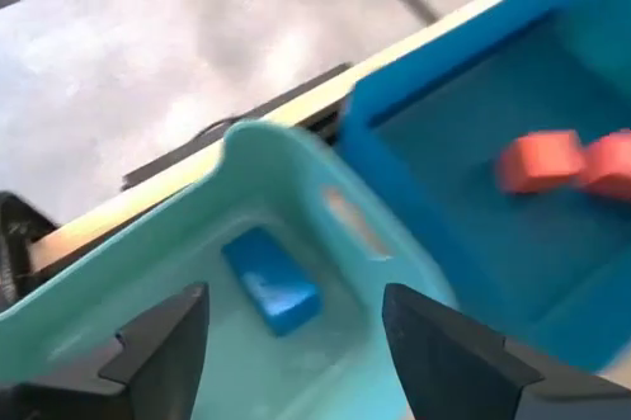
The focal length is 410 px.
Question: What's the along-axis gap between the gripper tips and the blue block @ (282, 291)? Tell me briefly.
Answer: Approximately 109 mm.

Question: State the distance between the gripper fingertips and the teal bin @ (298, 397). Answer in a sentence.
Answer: The teal bin @ (298, 397) is 142 mm away.

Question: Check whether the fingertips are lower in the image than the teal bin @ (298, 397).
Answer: No.

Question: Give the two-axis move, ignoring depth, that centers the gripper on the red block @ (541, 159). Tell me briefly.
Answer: Roughly 163 mm to the right and 11 mm up.

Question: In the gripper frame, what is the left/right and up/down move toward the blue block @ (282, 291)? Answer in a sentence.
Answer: The in-plane displacement from the gripper axis to the blue block @ (282, 291) amounts to 2 mm to the left and 54 mm down.

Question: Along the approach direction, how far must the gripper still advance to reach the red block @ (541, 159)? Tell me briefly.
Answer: Around 162 mm to go.

